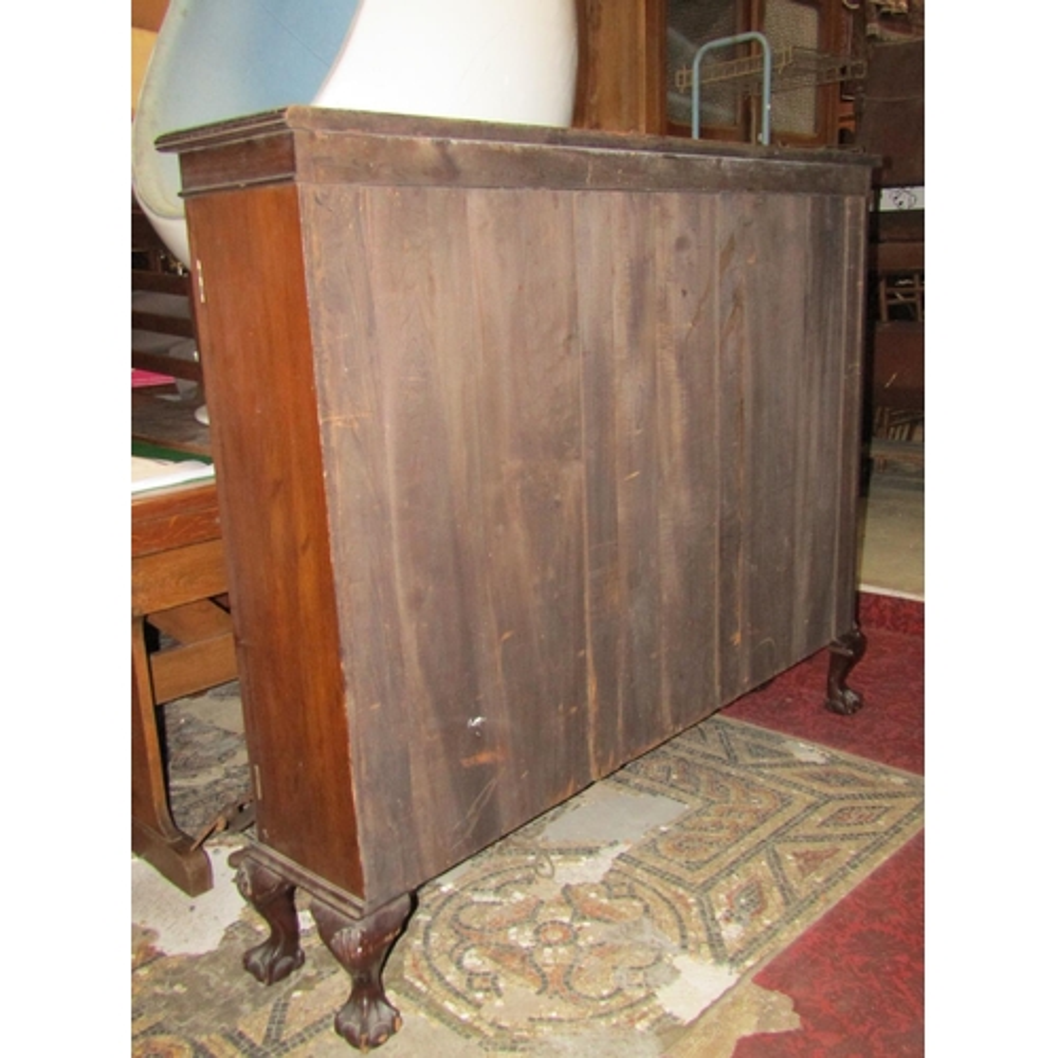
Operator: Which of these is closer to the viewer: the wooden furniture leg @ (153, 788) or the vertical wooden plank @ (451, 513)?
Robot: vertical wooden plank
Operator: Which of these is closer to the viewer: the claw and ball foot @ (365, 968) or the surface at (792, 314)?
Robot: claw and ball foot @ (365, 968)
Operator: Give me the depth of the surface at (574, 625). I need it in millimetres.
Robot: 2577
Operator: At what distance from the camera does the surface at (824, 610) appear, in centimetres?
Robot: 325.5
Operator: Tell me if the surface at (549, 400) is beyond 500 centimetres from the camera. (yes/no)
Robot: no
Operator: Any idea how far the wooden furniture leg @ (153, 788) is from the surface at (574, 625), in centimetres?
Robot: 83.2
